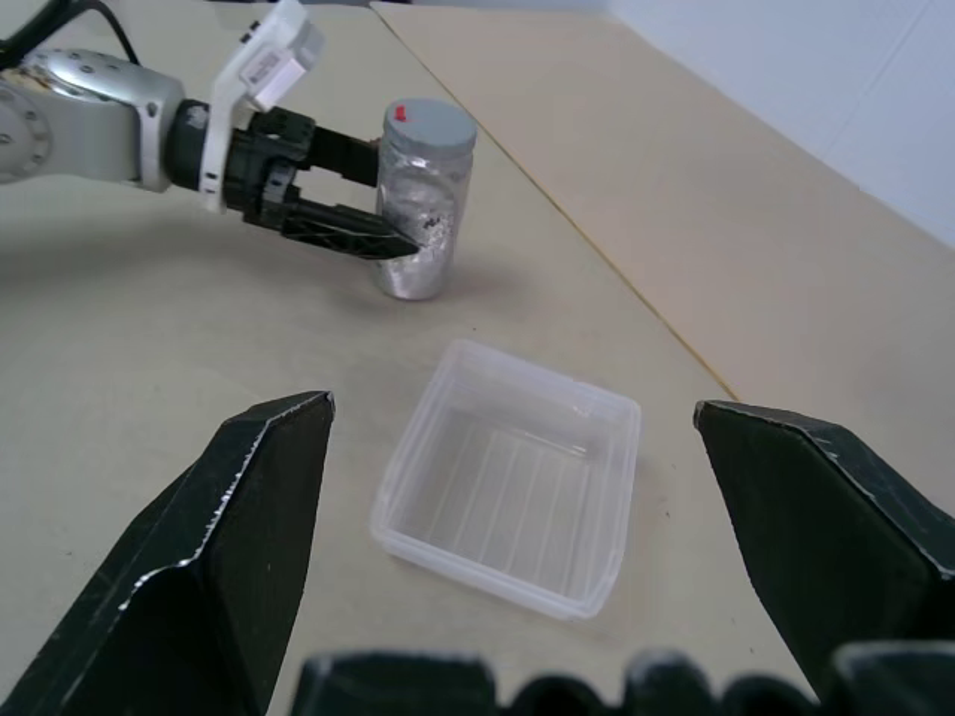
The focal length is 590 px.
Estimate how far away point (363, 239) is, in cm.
32.1
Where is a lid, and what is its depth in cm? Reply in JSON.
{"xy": [429, 127], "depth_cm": 30.5}
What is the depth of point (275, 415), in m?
0.080
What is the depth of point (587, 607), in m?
0.252
